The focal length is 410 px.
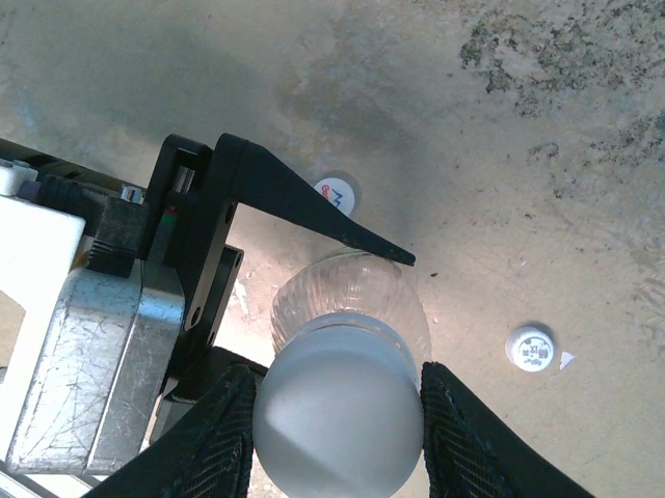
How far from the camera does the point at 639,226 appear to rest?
286mm

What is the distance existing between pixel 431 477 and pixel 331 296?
7.5 cm

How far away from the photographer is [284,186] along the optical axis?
0.15m

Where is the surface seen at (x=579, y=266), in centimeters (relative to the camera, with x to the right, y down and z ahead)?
(17.7, 1.4, 28.9)

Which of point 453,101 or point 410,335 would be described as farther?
point 453,101

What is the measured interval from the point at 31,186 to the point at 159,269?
0.143 ft

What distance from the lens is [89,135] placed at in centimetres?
30.5

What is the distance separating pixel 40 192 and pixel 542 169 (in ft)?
0.96

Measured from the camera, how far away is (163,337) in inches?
4.33

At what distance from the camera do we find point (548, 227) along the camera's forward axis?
290mm

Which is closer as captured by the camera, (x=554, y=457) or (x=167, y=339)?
(x=167, y=339)

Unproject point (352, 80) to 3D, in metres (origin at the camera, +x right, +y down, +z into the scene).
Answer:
(0.014, -0.120, 0.293)

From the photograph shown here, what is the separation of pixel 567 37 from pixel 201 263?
0.30 m

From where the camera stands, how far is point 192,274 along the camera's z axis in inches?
5.63

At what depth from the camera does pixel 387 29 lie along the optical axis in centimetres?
29.0

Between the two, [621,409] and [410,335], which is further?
[621,409]

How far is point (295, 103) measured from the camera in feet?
0.97
